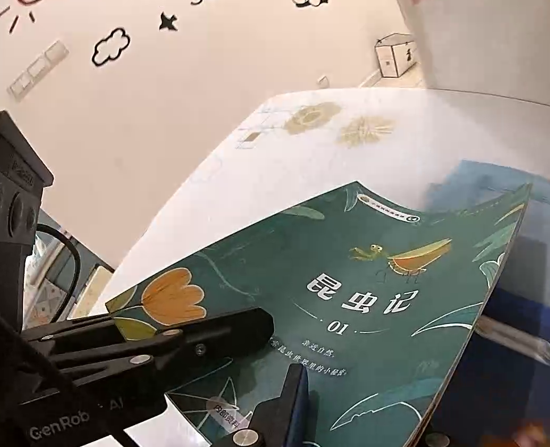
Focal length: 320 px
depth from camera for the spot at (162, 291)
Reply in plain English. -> Roughly 16.1 centimetres from the viewpoint.
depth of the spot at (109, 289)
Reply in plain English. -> That's 44.6 centimetres.
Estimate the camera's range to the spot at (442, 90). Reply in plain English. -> It's roughly 37.4 centimetres from the lens.
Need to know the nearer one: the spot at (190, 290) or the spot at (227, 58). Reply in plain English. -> Should be the spot at (190, 290).
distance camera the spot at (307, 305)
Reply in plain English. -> Roughly 15.3 centimetres.
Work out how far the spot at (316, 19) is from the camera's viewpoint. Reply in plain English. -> Its depth is about 161.1 centimetres.
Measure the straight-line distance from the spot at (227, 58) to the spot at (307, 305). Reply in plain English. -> It's about 147.7 centimetres.
